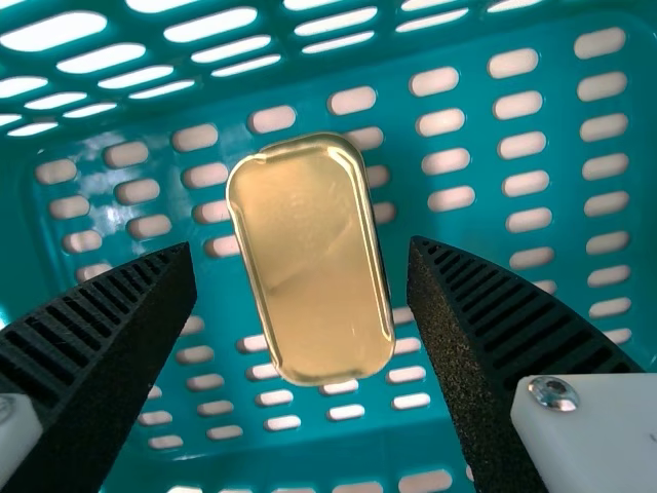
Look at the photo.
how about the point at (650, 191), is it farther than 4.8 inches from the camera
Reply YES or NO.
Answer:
YES
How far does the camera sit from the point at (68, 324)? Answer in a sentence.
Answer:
It's roughly 3.6 inches from the lens.
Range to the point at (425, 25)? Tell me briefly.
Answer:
Roughly 5.7 inches from the viewpoint.
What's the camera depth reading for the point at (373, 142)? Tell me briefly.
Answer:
Maybe 7.3 inches.
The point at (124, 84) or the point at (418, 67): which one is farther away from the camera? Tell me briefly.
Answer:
the point at (418, 67)
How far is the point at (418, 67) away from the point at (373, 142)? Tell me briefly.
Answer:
~1.5 inches
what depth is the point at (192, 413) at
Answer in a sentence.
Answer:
The camera is 9.1 inches from the point at (192, 413).
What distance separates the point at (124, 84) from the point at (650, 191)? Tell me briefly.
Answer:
Best guess: 9.0 inches.
